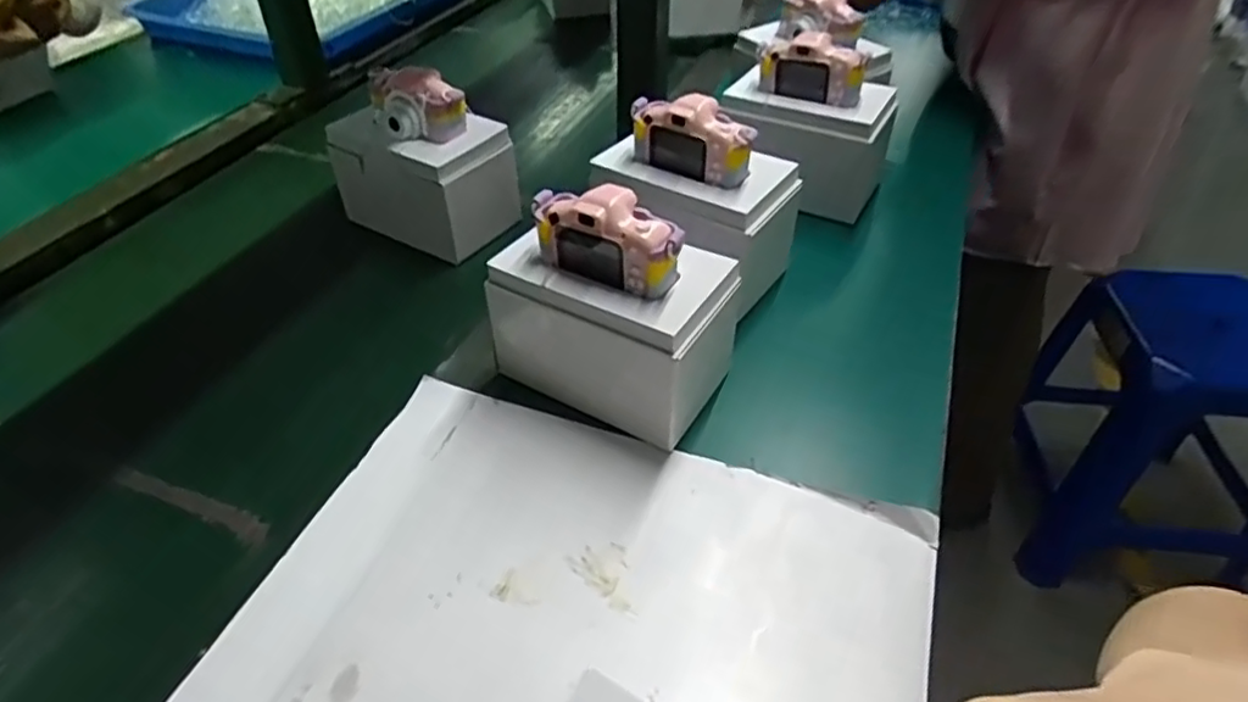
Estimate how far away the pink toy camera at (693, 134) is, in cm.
54.6
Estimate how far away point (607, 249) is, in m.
0.435
